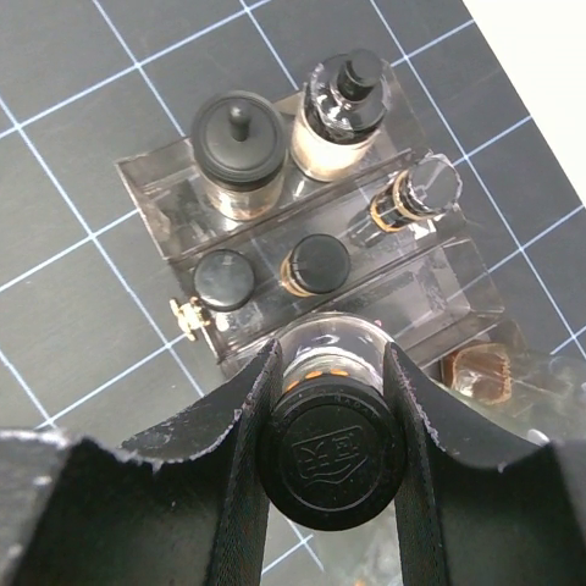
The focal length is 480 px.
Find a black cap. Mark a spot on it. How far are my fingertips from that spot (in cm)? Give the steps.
Where the fingertips would meet: pixel (333, 350), depth ≈ 14.9 cm
Black cap: pixel (331, 454), depth ≈ 9.9 cm
Forward = object depth - fingertip depth = 9.9 - 14.9 = -5.0 cm
Right of the fingertips ≈ 0.1 cm
Down from the fingertips ≈ 1.6 cm
Total distance = sqrt(forward^2 + right^2 + down^2) = sqrt((-5.0)^2 + 0.1^2 + 1.6^2) = 5.3 cm
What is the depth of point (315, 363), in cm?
12.6
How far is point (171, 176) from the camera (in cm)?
40.3
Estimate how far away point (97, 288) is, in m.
0.390
